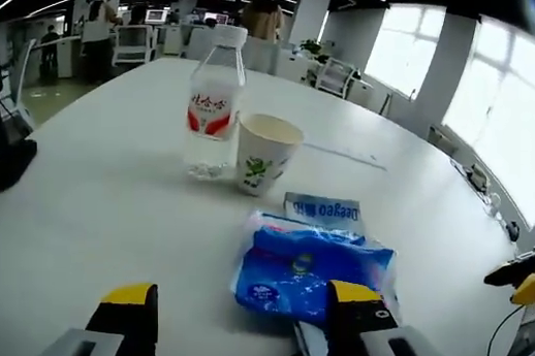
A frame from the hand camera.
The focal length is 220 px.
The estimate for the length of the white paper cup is 3.5 inches.
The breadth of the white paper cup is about 2.2 inches.
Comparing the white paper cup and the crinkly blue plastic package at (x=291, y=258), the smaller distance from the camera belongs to the crinkly blue plastic package.
